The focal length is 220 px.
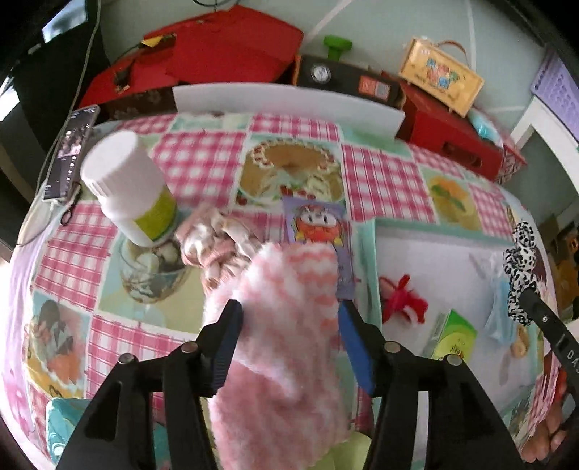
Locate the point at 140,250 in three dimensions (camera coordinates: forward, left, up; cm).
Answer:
(18.1, 14.2, -0.2)

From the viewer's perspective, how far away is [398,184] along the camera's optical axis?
0.824ft

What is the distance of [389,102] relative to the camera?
294mm

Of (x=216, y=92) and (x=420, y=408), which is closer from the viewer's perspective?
(x=420, y=408)

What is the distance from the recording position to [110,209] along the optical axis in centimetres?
12.0

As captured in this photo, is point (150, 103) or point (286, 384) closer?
point (286, 384)

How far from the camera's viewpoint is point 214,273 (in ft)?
0.51

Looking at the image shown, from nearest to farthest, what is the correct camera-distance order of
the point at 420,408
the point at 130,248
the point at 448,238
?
the point at 420,408, the point at 130,248, the point at 448,238

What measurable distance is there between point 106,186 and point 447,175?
0.42 metres

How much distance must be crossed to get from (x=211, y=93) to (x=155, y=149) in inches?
5.79

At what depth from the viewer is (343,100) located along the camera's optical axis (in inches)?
11.48

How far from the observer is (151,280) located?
0.17m

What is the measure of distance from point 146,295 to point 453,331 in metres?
0.27

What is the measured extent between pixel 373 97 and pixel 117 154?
36.9 cm

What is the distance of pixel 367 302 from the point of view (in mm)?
180

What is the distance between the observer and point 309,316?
134mm

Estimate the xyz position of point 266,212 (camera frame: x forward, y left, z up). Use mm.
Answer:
(210, 21, 35)
